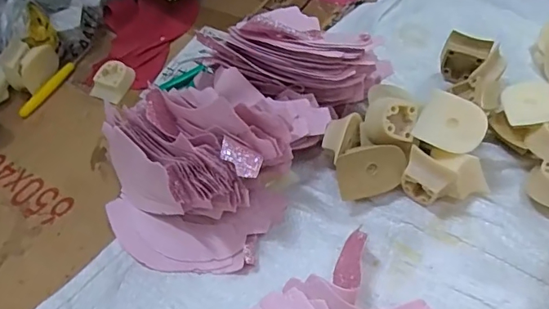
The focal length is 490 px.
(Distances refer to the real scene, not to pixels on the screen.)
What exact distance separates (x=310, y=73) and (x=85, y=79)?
0.27 meters

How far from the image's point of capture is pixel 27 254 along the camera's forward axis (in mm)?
397

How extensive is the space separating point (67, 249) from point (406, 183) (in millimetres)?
279

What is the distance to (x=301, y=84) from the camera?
16.43 inches

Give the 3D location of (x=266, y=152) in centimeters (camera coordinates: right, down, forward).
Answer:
(-0.6, -0.2, 36.8)

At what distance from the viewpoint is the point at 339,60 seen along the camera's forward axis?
0.40 meters

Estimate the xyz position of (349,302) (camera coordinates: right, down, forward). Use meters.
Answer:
(0.051, 0.102, 0.339)

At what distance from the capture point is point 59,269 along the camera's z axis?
385mm

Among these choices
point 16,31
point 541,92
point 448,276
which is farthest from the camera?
point 16,31

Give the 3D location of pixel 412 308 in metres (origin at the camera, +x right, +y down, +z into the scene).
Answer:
(0.095, 0.106, 0.338)

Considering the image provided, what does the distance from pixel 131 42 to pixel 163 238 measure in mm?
254

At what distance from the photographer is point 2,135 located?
490 mm

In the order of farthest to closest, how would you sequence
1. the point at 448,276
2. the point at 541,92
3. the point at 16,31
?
1. the point at 16,31
2. the point at 541,92
3. the point at 448,276

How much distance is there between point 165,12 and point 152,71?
0.282 ft

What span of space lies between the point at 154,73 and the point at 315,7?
19.9cm

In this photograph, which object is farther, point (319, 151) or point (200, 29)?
point (200, 29)

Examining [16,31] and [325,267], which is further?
[16,31]

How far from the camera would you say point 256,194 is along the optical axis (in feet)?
1.36

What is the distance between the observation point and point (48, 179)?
44.8 cm

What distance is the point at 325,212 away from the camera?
40.7 cm

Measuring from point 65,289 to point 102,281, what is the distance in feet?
0.09

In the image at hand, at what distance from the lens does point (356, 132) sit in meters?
0.41

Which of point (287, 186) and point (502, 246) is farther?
point (287, 186)
